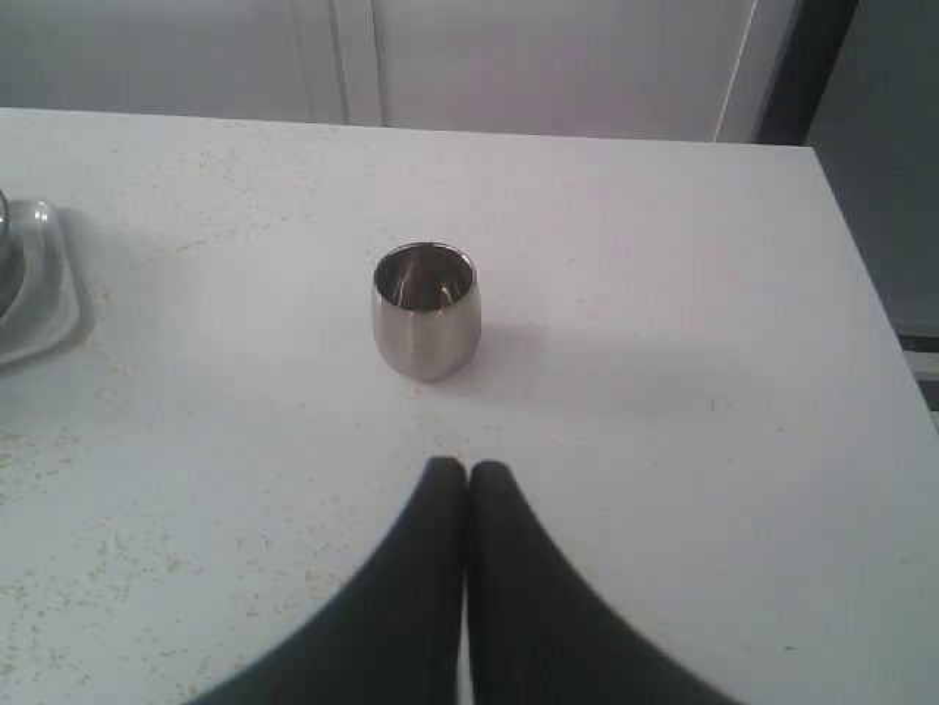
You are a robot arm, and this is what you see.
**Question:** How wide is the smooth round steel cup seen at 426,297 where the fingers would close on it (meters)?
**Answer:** 0.071

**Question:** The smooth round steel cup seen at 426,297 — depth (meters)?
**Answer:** 0.504

